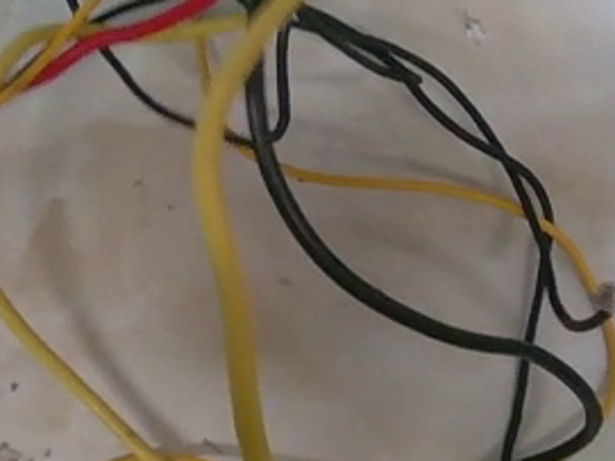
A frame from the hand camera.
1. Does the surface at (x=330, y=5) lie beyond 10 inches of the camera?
no
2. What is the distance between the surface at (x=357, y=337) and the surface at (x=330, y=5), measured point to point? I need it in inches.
2.7 inches
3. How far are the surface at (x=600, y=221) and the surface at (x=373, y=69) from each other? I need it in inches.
2.1 inches
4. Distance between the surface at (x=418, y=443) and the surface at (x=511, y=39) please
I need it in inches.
3.3 inches
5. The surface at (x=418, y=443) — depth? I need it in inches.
6.7 inches
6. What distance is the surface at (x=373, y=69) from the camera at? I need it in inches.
7.2 inches
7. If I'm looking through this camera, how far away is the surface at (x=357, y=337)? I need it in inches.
6.9 inches
